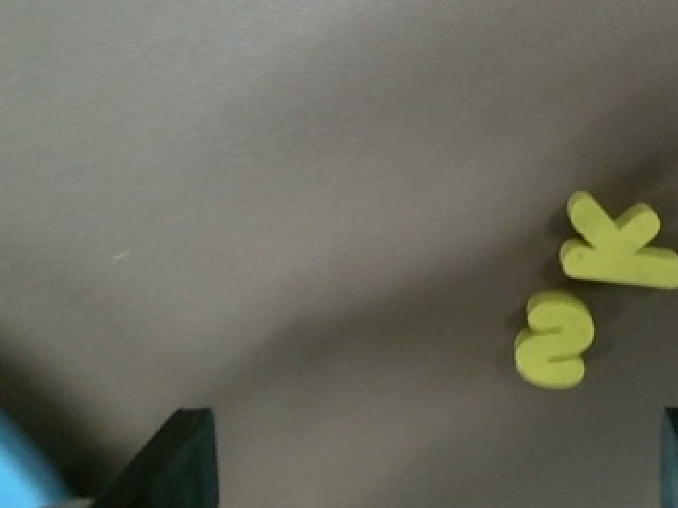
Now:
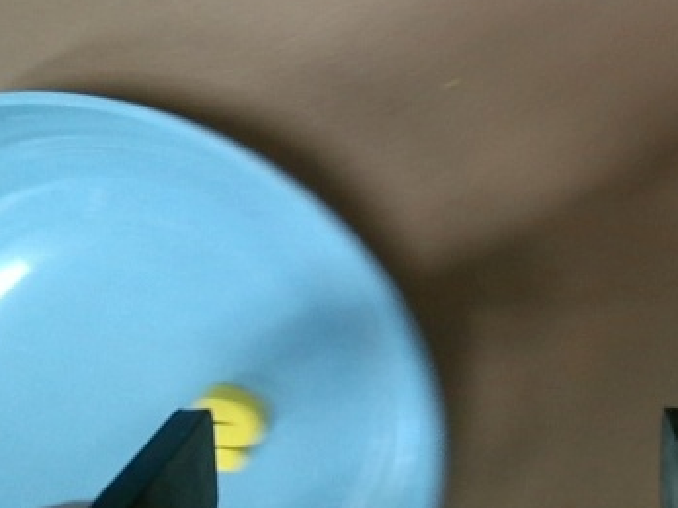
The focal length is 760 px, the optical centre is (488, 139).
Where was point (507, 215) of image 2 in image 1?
[196, 384]
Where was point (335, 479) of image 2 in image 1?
out of view
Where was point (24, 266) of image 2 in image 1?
out of view
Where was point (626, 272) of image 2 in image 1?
[325, 434]
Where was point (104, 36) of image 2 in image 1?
out of view
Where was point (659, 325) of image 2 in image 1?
[366, 484]
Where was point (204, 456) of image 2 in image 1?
on the gripper
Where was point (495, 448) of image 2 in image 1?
out of view
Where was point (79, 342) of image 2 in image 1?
out of view
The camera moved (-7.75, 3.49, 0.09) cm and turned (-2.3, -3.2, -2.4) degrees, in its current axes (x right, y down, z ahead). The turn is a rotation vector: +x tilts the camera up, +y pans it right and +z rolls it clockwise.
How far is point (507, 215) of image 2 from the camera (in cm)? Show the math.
Match in image 1: (196, 384)
Lens distortion: small
Without the rotation = (196, 384) rotated by (2.3, 3.2, 2.4) degrees = (238, 335)
Parallax in x = 238 - 507 = -269 px
Pixels from centre = 238 - 488 = -250 px
Depth = (focal length * move right - pixels from centre * move ahead) / parallax = (760 * (-7.75) - (-250) * 0.09) / (-269) = (-5890 - (-22.5)) / (-269) = -5867.5 / (-269) = 21.8 cm
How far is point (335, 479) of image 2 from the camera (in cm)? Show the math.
Match in image 1: out of view, so can't triangulate
Depth by eye ≈ 23.0 cm
